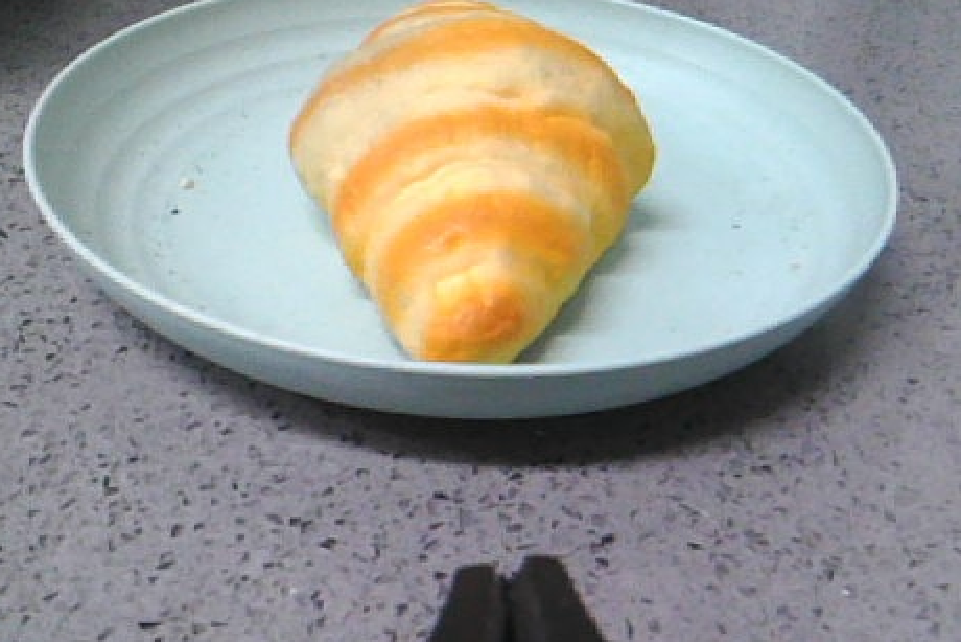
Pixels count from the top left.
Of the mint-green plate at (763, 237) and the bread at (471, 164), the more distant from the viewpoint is the mint-green plate.
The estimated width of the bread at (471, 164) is 7.7 centimetres.
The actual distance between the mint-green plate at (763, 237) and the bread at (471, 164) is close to 8.6 centimetres.
